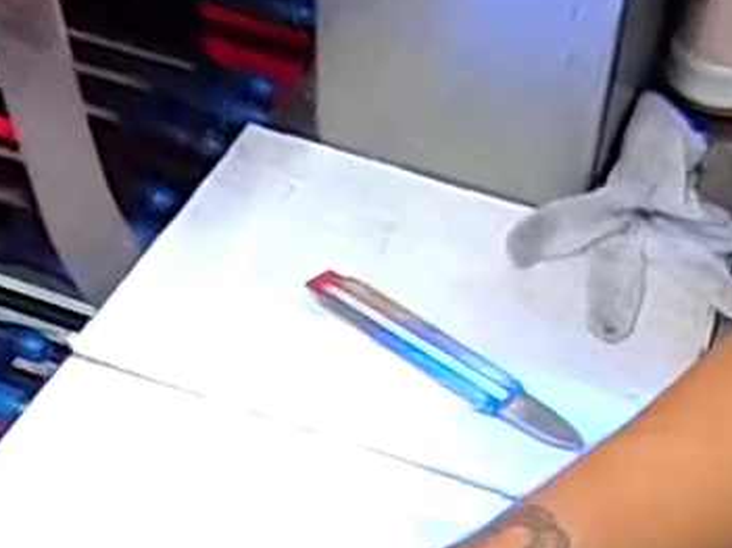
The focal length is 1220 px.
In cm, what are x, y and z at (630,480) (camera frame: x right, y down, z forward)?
(8.7, 6.8, 39.0)

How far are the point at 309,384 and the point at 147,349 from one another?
0.086 metres

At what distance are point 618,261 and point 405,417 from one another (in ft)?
0.542

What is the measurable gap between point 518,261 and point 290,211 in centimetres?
13.0

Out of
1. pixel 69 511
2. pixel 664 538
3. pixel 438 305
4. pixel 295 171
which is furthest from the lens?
pixel 295 171

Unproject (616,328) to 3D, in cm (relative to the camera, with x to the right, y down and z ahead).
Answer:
(13.1, 2.8, 63.0)

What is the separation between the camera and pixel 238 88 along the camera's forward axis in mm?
856

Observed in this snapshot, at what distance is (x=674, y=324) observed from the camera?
2.085 feet

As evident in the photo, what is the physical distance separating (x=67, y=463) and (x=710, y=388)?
314mm

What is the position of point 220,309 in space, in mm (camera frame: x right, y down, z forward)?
(-75, 19, 637)

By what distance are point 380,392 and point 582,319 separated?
122mm

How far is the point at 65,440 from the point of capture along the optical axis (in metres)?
0.588

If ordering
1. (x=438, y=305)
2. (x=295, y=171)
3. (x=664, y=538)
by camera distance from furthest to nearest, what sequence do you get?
1. (x=295, y=171)
2. (x=438, y=305)
3. (x=664, y=538)

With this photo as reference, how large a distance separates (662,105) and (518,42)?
133mm

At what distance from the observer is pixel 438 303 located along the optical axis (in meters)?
0.637

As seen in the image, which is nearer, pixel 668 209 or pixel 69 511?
pixel 69 511

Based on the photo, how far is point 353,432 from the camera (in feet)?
1.919

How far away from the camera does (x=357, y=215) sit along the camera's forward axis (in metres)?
0.685

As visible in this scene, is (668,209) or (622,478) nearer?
(622,478)

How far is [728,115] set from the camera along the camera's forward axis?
77.0 centimetres

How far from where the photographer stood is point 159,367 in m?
0.615

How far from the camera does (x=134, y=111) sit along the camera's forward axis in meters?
0.810

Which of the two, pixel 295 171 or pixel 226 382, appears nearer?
pixel 226 382
